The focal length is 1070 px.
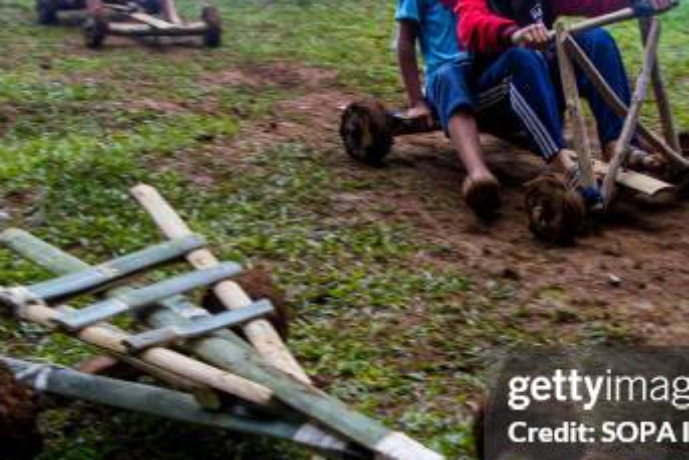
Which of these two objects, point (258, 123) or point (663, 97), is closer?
point (663, 97)

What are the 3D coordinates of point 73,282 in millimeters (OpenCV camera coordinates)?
(-988, 191, 3923)

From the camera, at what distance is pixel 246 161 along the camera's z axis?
21.1 ft

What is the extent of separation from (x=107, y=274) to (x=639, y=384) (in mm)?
1999

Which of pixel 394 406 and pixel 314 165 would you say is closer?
pixel 394 406

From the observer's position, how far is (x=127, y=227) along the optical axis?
5.47 m

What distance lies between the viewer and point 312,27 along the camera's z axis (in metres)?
11.0

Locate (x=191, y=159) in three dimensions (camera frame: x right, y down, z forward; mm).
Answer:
(-907, -417, 6410)

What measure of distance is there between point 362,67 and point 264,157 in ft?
8.97

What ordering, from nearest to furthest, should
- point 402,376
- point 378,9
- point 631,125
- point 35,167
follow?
point 402,376
point 631,125
point 35,167
point 378,9

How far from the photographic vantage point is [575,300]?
4537 mm

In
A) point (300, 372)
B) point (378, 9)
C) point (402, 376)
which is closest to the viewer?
point (300, 372)

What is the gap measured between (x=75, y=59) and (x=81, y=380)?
20.2 feet

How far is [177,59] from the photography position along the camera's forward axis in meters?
9.40

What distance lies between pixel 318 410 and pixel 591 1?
11.2 feet

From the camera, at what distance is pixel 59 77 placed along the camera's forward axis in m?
8.57

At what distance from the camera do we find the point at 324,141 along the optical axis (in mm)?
6883

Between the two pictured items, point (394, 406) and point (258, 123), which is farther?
point (258, 123)

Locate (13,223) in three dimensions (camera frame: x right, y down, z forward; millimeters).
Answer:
(-1705, -29, 5558)

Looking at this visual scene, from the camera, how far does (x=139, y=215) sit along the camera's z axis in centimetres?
563

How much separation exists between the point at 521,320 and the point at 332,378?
2.86 ft

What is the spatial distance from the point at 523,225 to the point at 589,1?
1289mm

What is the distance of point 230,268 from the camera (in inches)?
157
